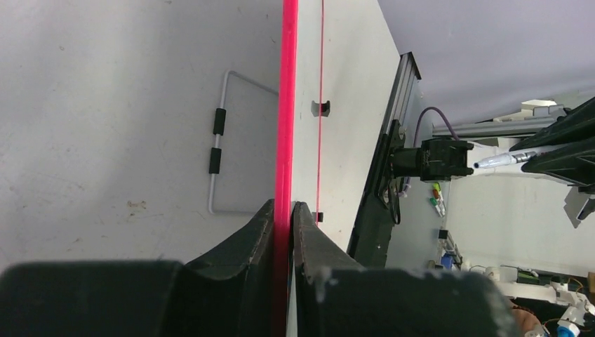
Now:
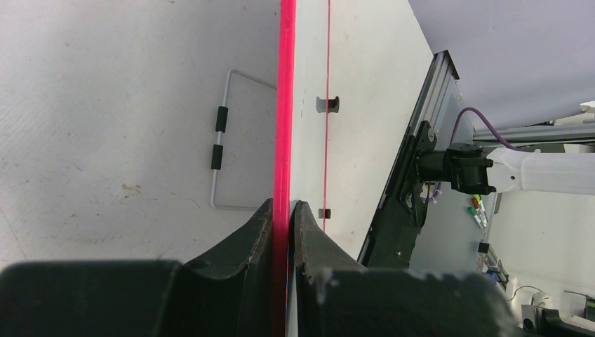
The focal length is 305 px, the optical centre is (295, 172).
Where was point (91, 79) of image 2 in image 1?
[90, 88]
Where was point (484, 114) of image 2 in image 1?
[443, 112]
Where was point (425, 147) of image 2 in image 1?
[397, 145]
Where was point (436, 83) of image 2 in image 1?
[403, 84]
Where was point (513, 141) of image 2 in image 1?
[466, 136]
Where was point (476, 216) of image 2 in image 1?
[437, 206]
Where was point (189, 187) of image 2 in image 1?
[194, 198]
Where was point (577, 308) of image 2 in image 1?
[511, 279]
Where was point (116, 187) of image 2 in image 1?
[121, 205]
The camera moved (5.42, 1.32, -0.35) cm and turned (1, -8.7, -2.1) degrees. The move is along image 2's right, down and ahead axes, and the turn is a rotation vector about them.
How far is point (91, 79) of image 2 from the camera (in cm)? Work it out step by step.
Same point in image 1: (90, 88)
Lens distortion: small
Without the rotation = (90, 88) rotated by (-1, 8.7, 2.1) degrees = (155, 94)
Parallax in x = 155 − 91 = 64 px
Pixels from centre = 155 − 295 = -140 px
Depth = (focal length × move right − pixels from centre × move ahead) / parallax = (305 × 5.42 − (-140) × (-0.35)) / 64 = (1653.1 − 49) / 64 = 1604.1 / 64 = 25.1 cm
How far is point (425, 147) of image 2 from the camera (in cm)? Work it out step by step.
Same point in image 1: (397, 145)
Lens distortion: small
Without the rotation = (397, 145) rotated by (-1, 8.7, 2.1) degrees = (452, 154)
Parallax in x = 452 − 425 = 27 px
Pixels from centre = 452 − 295 = 157 px
Depth = (focal length × move right − pixels from centre × move ahead) / parallax = (305 × 5.42 − 157 × (-0.35)) / 27 = (1653.1 − (-54.95)) / 27 = 1708.05 / 27 = 63.3 cm
